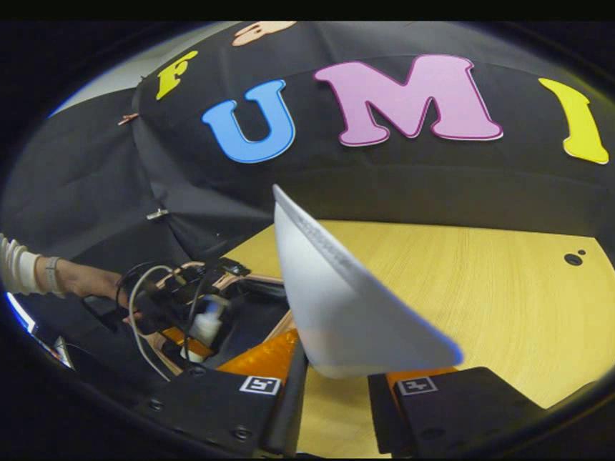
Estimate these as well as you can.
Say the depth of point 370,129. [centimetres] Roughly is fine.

Approximately 43 cm.

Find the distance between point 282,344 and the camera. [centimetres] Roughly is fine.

Approximately 11 cm.

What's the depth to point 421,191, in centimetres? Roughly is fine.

Approximately 48 cm.

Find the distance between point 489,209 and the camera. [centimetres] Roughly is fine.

Approximately 39 cm.

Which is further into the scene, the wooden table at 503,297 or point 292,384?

The wooden table at 503,297.

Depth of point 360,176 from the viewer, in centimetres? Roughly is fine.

Approximately 54 cm.

